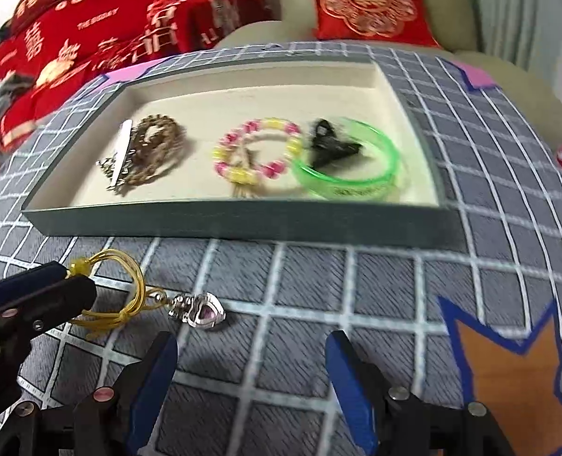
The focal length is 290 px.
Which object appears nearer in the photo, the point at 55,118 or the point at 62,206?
the point at 62,206

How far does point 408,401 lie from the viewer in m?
0.065

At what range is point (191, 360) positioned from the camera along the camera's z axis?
12.1 cm

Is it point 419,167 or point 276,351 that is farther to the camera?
point 419,167

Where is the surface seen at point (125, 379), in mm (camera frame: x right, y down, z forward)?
(-49, 48, 74)

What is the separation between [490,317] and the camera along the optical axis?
0.123 meters

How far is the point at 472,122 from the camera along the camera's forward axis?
0.242 metres

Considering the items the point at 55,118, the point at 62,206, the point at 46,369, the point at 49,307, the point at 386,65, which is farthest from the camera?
the point at 55,118

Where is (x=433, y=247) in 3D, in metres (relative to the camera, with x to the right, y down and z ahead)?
(0.090, 0.009, 0.152)

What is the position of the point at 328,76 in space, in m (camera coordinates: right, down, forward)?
(0.052, -0.159, 0.271)

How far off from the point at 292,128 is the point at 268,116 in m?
0.069

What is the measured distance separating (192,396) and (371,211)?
120mm

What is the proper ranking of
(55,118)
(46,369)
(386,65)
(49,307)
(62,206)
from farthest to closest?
(55,118) > (386,65) > (62,206) > (46,369) > (49,307)

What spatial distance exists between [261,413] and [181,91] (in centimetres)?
32.2

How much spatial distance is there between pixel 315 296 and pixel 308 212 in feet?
0.134

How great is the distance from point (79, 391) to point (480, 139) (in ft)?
1.220

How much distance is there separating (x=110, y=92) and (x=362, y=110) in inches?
14.37

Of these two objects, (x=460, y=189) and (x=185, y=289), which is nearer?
(x=185, y=289)

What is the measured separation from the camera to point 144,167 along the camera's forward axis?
20.3 cm

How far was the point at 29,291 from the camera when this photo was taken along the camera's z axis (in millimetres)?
108

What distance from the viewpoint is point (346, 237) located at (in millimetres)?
152

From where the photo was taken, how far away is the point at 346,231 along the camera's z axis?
0.148 metres

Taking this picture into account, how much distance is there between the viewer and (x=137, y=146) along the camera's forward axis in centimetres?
20.8
